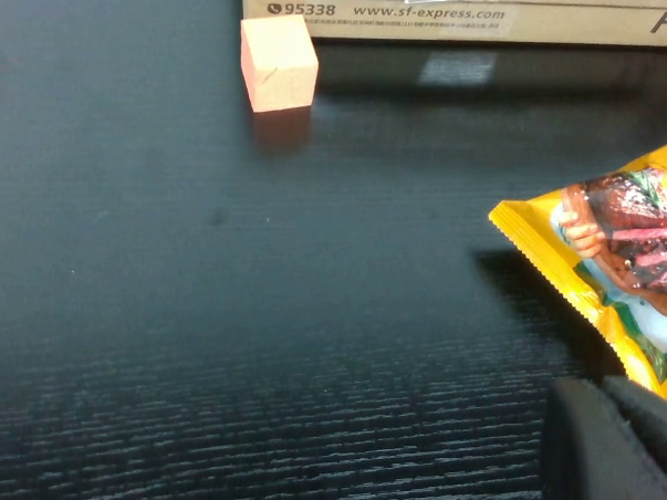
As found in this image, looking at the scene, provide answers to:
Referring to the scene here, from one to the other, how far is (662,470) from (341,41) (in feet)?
1.227

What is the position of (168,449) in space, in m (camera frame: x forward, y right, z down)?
(0.295, -0.073, 0.088)

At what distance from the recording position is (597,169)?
39.9 centimetres

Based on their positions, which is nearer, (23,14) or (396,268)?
(396,268)

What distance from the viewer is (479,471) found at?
1.007 feet

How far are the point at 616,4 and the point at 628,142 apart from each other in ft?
0.272

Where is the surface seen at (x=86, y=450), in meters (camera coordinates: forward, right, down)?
(0.291, -0.107, 0.087)

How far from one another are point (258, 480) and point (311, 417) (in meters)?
0.036

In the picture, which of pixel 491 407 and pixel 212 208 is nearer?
pixel 491 407

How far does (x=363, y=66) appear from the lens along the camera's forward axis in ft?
1.359

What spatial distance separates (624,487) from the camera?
7.8 cm

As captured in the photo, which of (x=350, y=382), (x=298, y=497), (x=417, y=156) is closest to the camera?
(x=298, y=497)

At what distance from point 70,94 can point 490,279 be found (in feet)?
0.831

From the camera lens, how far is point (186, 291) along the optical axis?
1.086 feet

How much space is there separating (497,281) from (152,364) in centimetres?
18.0

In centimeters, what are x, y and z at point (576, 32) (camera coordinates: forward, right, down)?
(43.0, 15.5, -13.8)

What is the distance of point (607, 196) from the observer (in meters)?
0.304

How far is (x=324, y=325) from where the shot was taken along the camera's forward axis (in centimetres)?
33.1

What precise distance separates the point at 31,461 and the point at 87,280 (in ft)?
0.284

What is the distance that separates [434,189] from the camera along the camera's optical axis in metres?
0.378

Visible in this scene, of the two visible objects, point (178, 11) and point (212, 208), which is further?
point (178, 11)

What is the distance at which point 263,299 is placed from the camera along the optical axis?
1.096 ft

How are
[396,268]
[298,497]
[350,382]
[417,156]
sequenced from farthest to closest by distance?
[417,156] → [396,268] → [350,382] → [298,497]
